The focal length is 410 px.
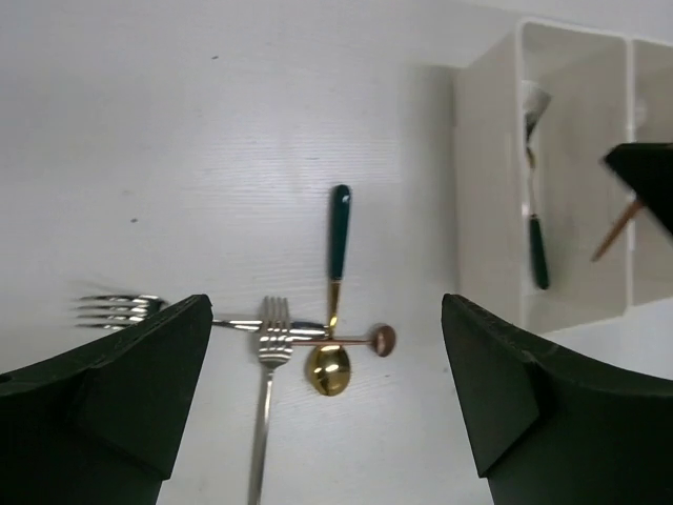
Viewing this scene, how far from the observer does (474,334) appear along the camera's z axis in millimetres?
111

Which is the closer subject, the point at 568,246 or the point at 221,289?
the point at 221,289

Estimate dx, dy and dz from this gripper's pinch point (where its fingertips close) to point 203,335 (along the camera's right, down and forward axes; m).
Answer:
(-0.041, 0.010, -0.007)

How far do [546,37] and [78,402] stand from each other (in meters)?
0.422

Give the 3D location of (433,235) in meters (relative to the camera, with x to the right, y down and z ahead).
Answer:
(0.094, -0.023, 0.412)

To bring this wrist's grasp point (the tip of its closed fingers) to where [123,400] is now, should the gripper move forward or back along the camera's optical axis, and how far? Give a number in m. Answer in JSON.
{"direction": "back", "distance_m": 0.059}

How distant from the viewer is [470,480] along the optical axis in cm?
44.9

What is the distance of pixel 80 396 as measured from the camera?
0.249ft

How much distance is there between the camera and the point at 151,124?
11.96 inches

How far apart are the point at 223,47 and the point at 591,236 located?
393mm

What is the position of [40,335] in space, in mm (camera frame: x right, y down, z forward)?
(-207, 53, 281)

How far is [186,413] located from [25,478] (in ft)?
0.209

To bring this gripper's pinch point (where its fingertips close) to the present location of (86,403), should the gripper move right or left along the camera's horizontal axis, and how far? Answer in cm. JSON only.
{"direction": "left", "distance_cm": 4.2}

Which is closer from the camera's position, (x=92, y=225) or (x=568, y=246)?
(x=92, y=225)

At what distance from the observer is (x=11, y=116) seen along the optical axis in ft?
0.883

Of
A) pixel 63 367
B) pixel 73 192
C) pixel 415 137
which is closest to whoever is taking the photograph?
pixel 63 367

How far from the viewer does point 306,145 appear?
0.354 m

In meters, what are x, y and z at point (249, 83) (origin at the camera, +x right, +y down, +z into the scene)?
(-0.073, -0.141, 0.332)

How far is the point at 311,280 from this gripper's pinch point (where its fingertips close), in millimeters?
213

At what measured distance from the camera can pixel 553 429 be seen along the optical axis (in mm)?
71

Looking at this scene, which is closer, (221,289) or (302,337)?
(221,289)

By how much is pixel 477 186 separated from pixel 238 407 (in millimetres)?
291

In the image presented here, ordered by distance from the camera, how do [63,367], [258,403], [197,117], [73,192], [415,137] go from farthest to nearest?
[415,137]
[258,403]
[197,117]
[73,192]
[63,367]

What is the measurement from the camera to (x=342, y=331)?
37.7cm

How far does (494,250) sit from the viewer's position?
0.371 metres

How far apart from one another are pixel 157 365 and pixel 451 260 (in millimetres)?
357

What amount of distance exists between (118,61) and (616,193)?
446 millimetres
